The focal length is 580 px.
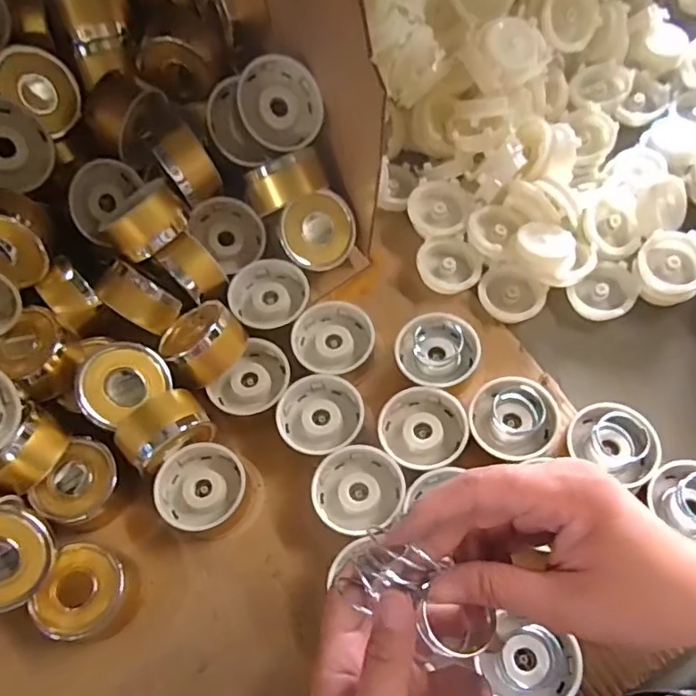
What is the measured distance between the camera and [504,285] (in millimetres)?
528

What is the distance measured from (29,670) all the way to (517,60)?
2.021 ft

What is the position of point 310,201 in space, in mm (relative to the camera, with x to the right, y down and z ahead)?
(-29, -115, 507)

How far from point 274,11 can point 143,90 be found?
12.2 cm

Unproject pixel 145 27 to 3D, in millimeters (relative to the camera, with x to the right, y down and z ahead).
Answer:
(-166, -257, 535)

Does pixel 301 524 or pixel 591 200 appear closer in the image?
pixel 301 524

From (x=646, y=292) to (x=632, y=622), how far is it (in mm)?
351

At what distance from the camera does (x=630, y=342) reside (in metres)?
0.507

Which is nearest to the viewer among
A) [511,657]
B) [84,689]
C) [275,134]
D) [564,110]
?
[511,657]

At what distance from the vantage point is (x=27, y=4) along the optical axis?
1.743ft

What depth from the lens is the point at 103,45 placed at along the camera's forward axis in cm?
53.2

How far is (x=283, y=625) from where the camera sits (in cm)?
39.9

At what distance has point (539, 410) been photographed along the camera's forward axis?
437 mm

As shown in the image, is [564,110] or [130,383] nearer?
[130,383]

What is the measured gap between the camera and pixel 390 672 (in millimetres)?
232

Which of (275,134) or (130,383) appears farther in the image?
(275,134)

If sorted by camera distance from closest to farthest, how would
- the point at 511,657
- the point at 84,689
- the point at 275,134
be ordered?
the point at 511,657, the point at 84,689, the point at 275,134

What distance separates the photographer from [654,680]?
1.183 feet

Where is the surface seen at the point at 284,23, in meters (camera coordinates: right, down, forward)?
(-0.048, -0.248, 0.506)

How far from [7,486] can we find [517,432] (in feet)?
1.248

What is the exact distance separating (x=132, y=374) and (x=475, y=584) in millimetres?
301

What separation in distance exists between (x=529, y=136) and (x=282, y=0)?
9.00 inches

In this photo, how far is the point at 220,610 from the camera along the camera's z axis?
1.341 ft
